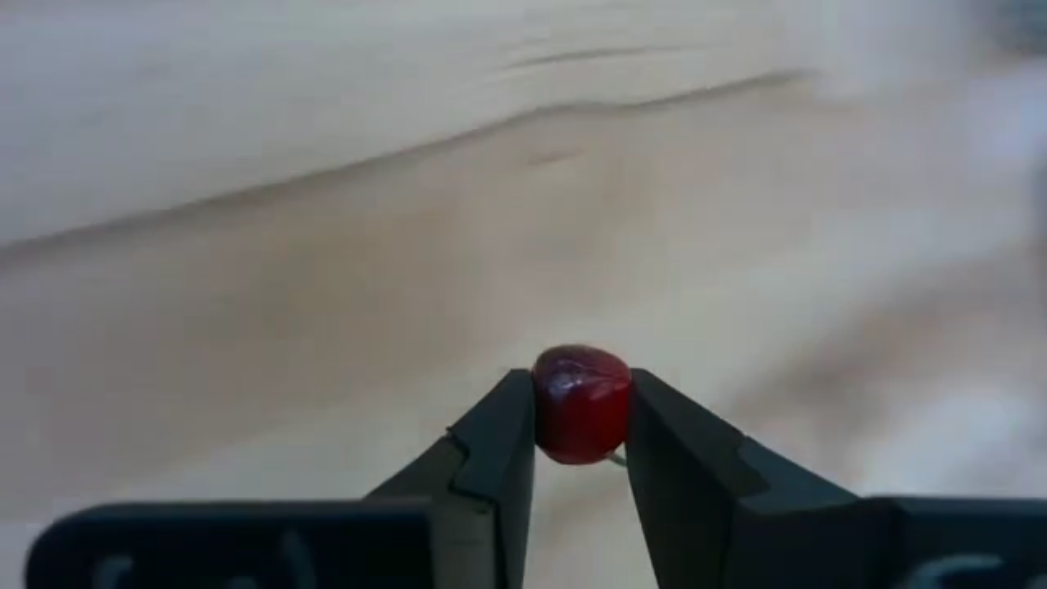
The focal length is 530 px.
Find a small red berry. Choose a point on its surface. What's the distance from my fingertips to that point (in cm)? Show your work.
Where the fingertips would meet: at (577, 392), depth ≈ 11.0 cm
Small red berry: at (581, 403), depth ≈ 9.8 cm
Forward = object depth - fingertip depth = 9.8 - 11.0 = -1.2 cm
Right of the fingertips ≈ 0.0 cm
Down from the fingertips ≈ 0.0 cm
Distance = sqrt(forward^2 + right^2 + down^2) = sqrt((-1.2)^2 + 0.0^2 + 0.0^2) = 1.2 cm
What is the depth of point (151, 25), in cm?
10.0
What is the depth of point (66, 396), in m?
0.10
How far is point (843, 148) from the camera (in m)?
0.19
